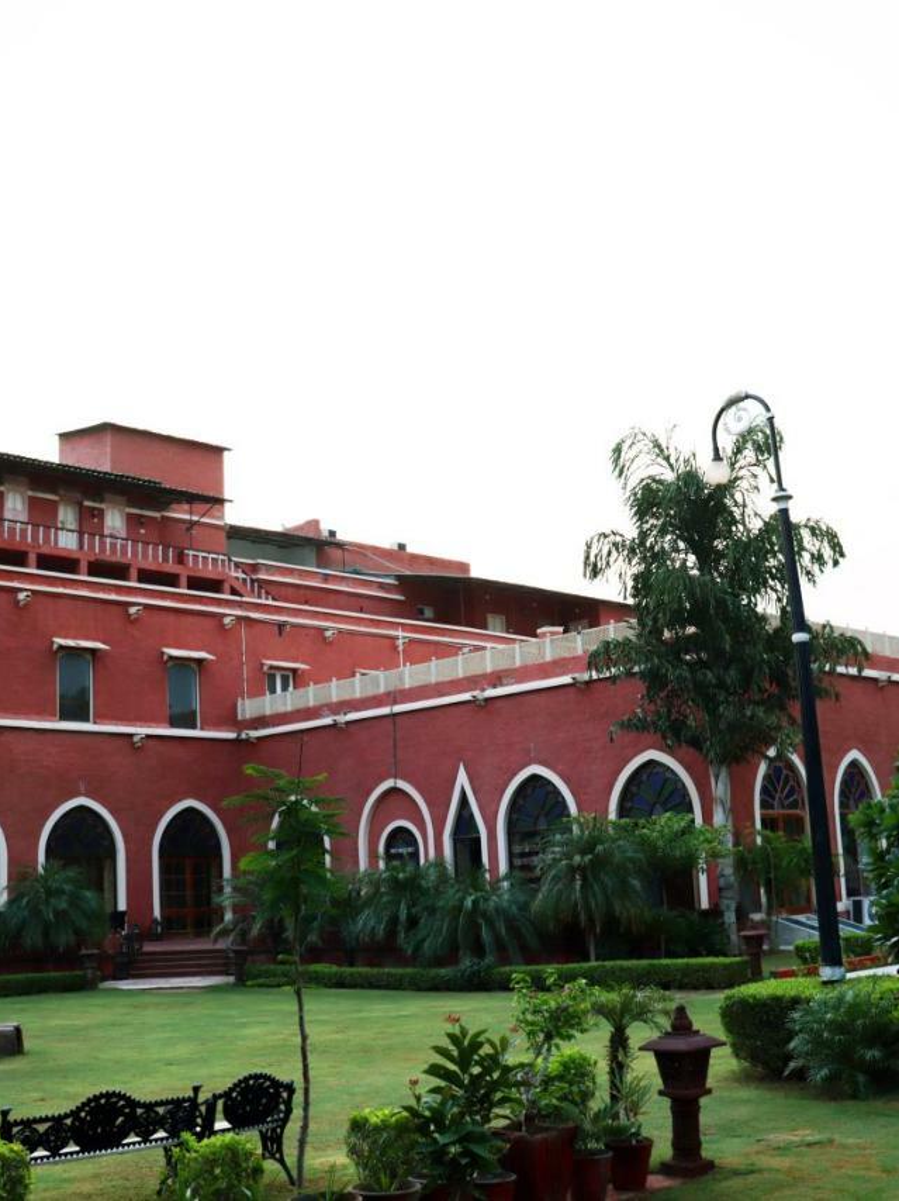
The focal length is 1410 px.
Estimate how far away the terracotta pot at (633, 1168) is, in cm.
727.3
